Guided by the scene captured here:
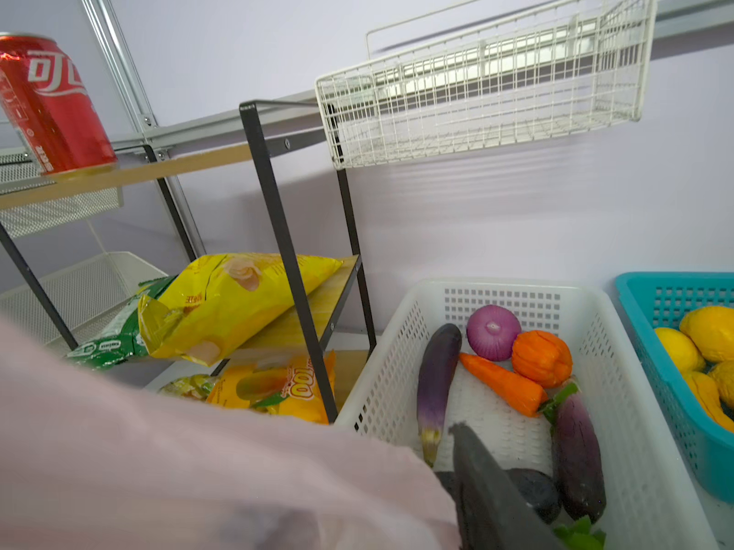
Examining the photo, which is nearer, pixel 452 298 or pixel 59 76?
pixel 59 76

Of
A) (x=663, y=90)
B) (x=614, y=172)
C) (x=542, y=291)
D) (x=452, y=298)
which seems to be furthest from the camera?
(x=452, y=298)

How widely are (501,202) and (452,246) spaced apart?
9.7cm

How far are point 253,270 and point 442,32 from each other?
351 millimetres

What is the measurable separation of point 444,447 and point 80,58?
2.636ft

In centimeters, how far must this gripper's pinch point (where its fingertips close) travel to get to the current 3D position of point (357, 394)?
24.1

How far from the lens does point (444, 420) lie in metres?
0.392

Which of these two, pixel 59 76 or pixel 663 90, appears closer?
pixel 59 76

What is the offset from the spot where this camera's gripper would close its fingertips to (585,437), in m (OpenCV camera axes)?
(0.213, 0.101, 0.205)

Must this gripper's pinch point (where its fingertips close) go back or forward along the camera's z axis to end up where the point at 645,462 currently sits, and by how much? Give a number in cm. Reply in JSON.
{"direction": "forward", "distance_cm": 14.0}

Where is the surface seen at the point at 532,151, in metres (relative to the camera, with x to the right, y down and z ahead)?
(0.220, -0.154, 0.397)

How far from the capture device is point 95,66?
0.546 metres

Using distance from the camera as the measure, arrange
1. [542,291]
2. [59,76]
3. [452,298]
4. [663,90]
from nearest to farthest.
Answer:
1. [59,76]
2. [663,90]
3. [542,291]
4. [452,298]

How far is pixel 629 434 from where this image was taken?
264 mm

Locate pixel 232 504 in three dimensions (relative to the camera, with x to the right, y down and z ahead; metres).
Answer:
(-0.040, 0.064, 0.095)

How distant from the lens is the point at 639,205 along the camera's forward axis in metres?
0.380

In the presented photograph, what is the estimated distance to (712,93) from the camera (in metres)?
0.312

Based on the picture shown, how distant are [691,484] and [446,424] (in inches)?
8.85

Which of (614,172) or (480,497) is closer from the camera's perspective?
(480,497)

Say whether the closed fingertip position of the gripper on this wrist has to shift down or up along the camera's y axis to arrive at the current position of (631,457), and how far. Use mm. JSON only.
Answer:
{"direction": "down", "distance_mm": 95}

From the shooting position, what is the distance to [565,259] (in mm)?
442

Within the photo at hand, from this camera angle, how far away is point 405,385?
0.407 metres

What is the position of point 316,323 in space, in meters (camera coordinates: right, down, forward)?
(-0.052, 0.046, 0.324)

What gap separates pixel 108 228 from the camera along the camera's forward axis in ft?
1.872

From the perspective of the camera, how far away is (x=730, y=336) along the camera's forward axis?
33.3cm

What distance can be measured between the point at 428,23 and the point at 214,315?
39.8 cm

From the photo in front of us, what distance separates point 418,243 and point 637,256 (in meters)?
0.302
